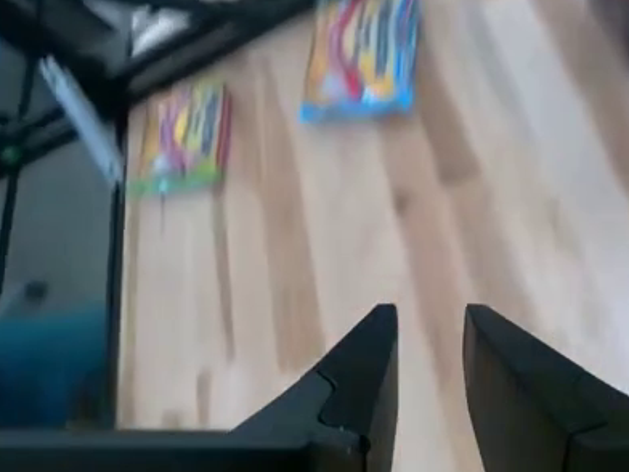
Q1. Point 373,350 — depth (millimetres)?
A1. 82 millimetres

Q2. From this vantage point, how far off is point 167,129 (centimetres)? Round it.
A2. 60 centimetres

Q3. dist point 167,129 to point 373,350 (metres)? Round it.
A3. 0.56 metres

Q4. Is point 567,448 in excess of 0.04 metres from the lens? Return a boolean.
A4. true

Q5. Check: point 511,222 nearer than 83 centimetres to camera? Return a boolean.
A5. true

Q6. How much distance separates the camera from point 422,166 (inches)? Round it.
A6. 18 inches

